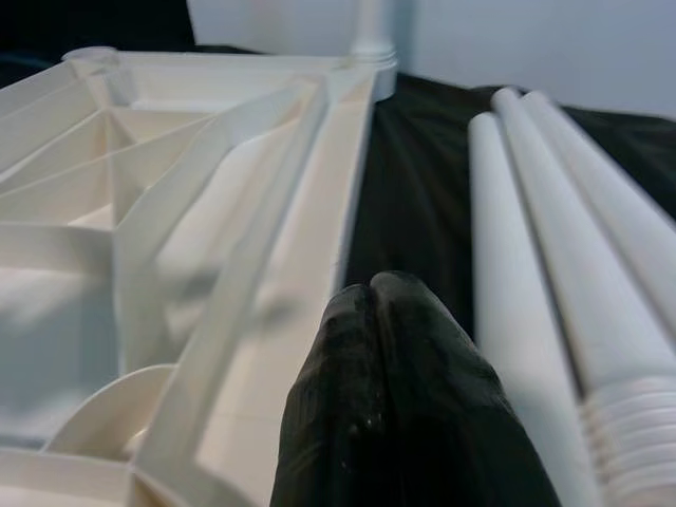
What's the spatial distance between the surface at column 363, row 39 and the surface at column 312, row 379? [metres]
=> About 0.454 metres
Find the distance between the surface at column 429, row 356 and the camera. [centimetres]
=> About 6.4 centimetres
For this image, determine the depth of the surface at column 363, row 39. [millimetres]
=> About 449 millimetres
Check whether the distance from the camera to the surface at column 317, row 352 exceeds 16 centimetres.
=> No
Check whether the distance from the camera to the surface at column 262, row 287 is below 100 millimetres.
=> No
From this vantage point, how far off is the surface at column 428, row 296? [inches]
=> About 3.0 inches
